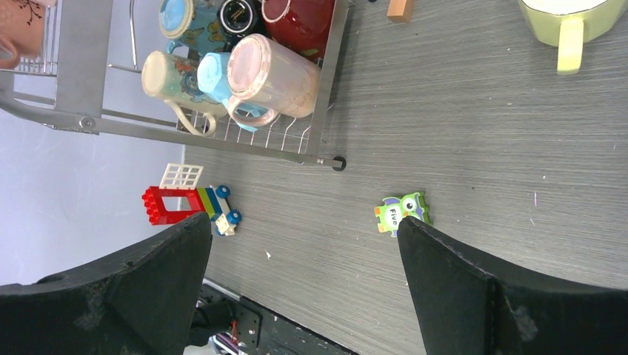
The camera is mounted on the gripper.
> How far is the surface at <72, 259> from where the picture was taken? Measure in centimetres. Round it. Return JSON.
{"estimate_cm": 71}
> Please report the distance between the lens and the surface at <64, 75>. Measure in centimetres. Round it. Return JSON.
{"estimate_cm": 22}
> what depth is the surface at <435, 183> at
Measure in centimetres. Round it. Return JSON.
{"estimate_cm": 42}
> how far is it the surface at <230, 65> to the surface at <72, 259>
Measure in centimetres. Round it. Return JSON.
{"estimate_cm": 62}
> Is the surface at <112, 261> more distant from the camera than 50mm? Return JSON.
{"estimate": true}
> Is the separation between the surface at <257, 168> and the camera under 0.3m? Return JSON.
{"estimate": false}
